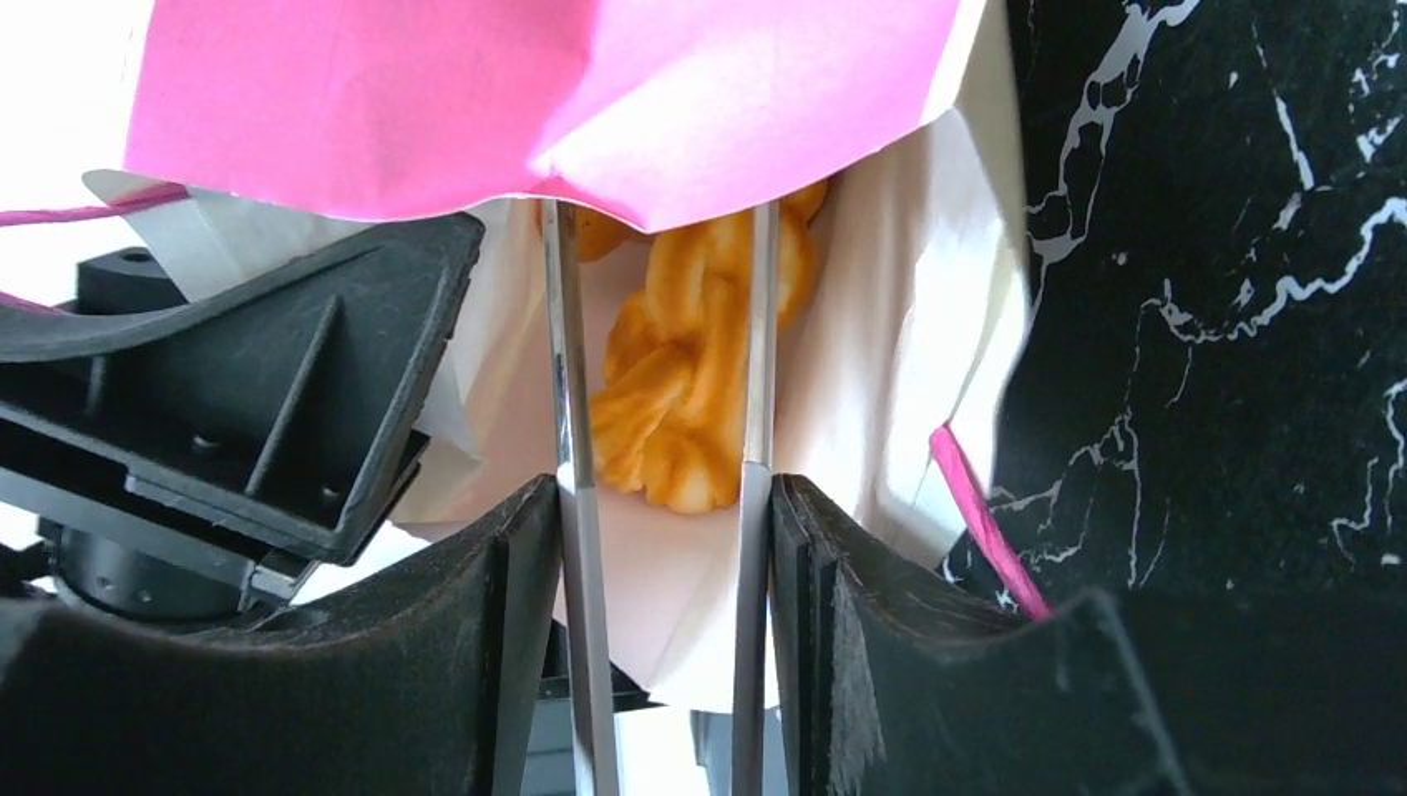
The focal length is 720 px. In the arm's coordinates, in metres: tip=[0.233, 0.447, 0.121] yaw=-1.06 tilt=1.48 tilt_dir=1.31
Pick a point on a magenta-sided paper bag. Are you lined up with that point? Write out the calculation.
Magenta-sided paper bag: at (306, 133)
Where the gripper would land if it went straight down: (1110, 472)
Offset right in the picture ~ 0.025 m, after correcting for the viewing angle (in raw pixels, the point is left of the landing spot)
Offset up in the picture ~ 0.064 m
Picture right, in the arm's axes = (cos(yaw), sin(yaw)) = (cos(-1.06), sin(-1.06)) = (0.489, -0.872)
Picture up, in the arm's axes = (-sin(yaw), cos(yaw)) = (0.872, 0.489)
Move = offset right * picture right + offset up * picture up = 0.025 * (0.489, -0.872) + 0.064 * (0.872, 0.489) = (0.068, 0.009) m
Goal = tip + move = (0.233, 0.447) + (0.068, 0.009) = (0.301, 0.456) m
Length of the move = sqrt(0.068**2 + 0.009**2) = 0.069 m
Lined up (within 0.02 m)? 0.069 >= 0.02, so no
